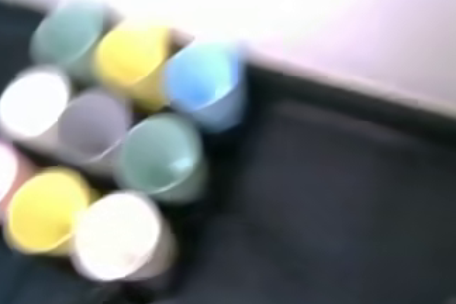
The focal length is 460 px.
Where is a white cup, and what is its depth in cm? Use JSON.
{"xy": [124, 242], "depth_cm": 40.0}
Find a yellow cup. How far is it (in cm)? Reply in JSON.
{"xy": [55, 196], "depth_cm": 42.4}
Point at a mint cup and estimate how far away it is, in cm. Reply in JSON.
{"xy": [162, 168], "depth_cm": 44.4}
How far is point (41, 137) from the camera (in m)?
0.443
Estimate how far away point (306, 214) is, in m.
0.468
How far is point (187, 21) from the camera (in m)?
0.479
